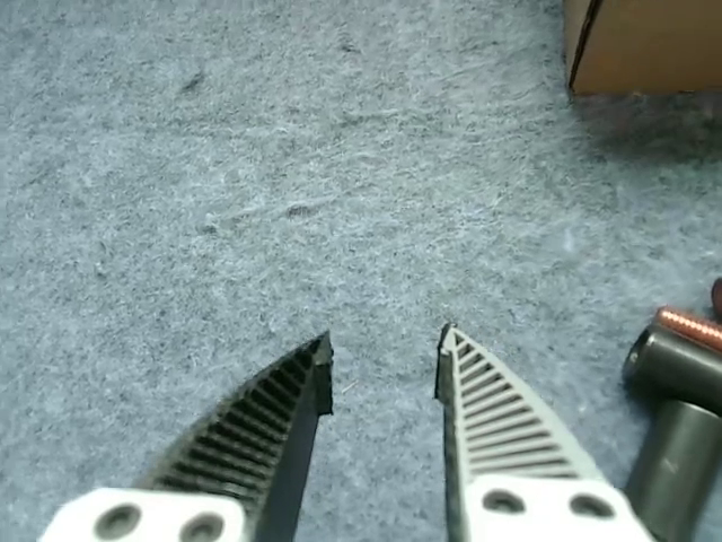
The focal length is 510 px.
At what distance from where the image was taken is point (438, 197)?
0.180 meters

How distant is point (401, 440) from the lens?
15.6 centimetres

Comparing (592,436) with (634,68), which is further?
(634,68)

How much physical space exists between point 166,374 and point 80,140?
0.379ft

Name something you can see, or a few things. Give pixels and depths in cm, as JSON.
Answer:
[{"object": "box", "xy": [644, 46], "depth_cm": 15.7}, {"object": "sleeve", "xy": [675, 435], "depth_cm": 13.0}]

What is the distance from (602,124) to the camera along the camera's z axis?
0.581 feet

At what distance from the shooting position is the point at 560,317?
6.24 inches

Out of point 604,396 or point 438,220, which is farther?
point 438,220

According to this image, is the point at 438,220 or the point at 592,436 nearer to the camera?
the point at 592,436

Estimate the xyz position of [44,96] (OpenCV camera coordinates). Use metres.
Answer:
(-0.146, -0.080, 0.235)

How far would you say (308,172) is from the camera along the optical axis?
19.4 centimetres

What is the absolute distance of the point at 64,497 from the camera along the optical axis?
0.563ft

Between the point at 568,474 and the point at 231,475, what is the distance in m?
0.055

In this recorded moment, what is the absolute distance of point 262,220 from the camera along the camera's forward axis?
19.1cm

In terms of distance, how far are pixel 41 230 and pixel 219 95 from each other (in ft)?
0.302

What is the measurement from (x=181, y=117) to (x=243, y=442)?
0.537 feet

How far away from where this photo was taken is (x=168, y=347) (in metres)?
0.182

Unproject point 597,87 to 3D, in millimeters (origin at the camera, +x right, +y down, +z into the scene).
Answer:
(83, -64, 179)
